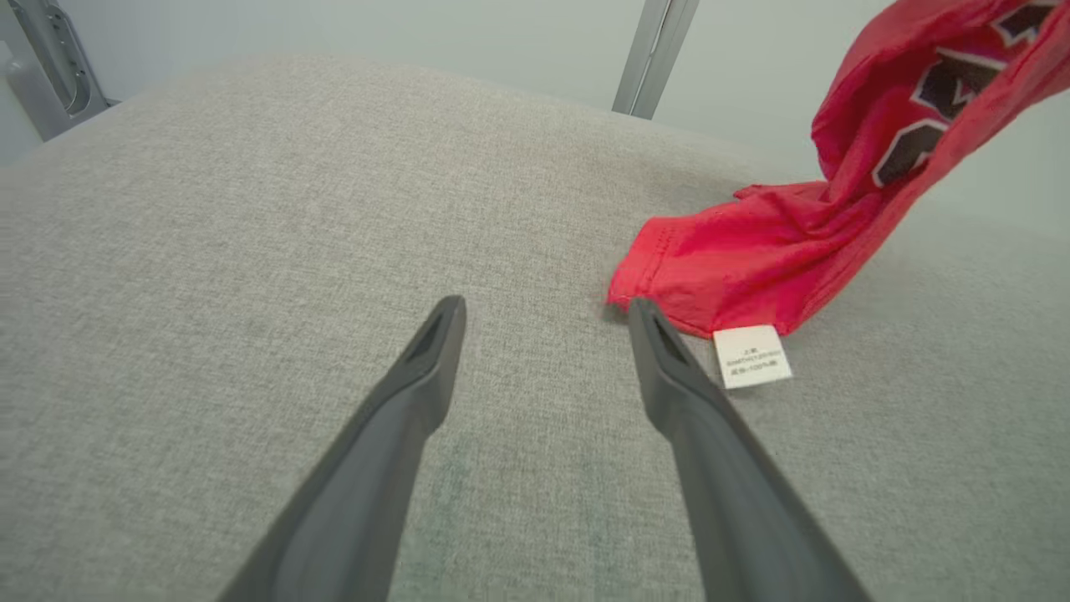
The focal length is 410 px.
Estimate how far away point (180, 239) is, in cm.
17.7
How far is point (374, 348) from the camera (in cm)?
15.9
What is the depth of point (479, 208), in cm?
22.8
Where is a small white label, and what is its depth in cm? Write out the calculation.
Pixel: (752, 358)
Opposite edges: (719, 361), (782, 348)
Span in pixels = sqrt((782 - 719)**2 + (361 - 348)**2) = 64 px
Actual span ~ 2.7 cm
Depth = focal length * actual span / span in pixels = 410 * 2.7 / 64 = 17.3 cm
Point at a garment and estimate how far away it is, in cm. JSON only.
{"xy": [711, 249], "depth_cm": 20.6}
